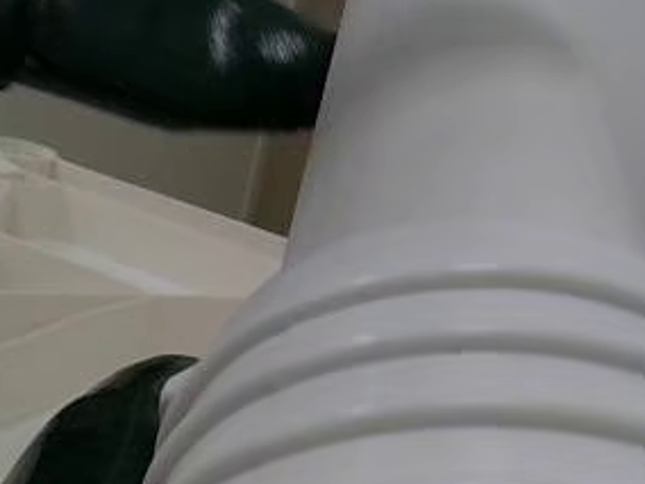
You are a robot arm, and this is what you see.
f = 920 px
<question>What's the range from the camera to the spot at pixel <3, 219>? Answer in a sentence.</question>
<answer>The distance from the camera to the spot at pixel <3, 219> is 18.9 in.</answer>
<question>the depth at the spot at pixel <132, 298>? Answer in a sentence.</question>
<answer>Looking through the camera, the spot at pixel <132, 298> is about 14.8 in away.</answer>
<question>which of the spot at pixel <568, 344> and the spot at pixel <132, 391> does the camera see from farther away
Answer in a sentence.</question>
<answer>Measured from the camera, the farther of the spot at pixel <568, 344> and the spot at pixel <132, 391> is the spot at pixel <132, 391>.</answer>
